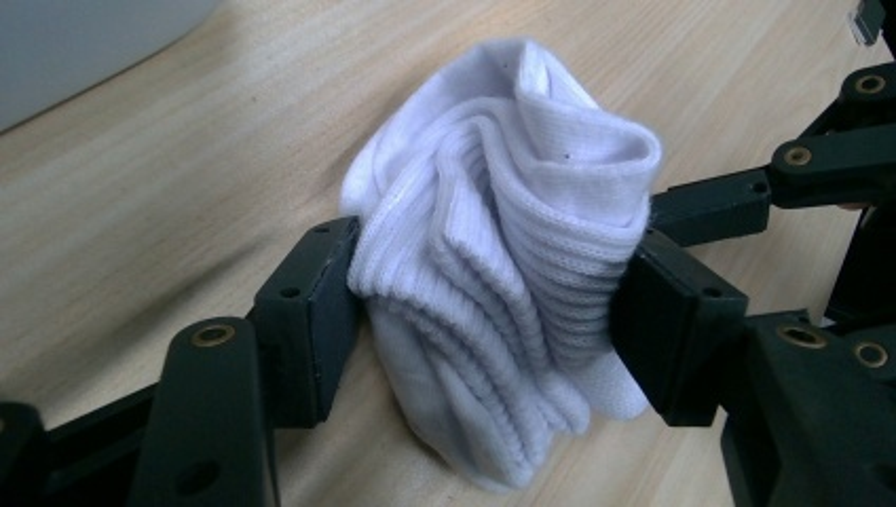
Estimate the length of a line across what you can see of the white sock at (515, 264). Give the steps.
True size: about 5.1 cm
Edge pixels: (354, 256), (624, 270)
Apparent size = sqrt((624 - 354)^2 + (270 - 256)^2) = 270 px
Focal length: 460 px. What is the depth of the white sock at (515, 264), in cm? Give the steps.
Distance from the camera = focal length * true size / apparent size = 460 * 5.1 / 270 = 8.7 cm
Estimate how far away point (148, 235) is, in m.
0.091
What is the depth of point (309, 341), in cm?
6.8
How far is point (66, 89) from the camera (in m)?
0.084
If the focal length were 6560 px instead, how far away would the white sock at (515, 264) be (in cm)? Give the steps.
Distance from the camera = focal length * true size / apparent size = 6560 * 5.1 / 270 = 123.9 cm
